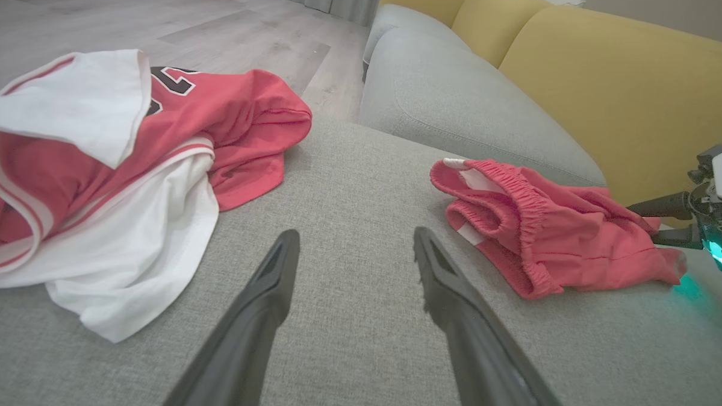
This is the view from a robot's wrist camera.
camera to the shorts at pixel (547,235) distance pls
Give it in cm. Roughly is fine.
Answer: About 21 cm from the camera.
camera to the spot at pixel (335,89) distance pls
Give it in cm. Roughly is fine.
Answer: About 153 cm from the camera.
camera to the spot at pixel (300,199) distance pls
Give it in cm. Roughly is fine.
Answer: About 23 cm from the camera.
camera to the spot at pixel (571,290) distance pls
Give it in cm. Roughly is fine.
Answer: About 24 cm from the camera.
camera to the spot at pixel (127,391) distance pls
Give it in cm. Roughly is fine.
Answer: About 12 cm from the camera.
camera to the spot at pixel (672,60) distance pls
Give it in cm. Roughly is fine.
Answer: About 66 cm from the camera.
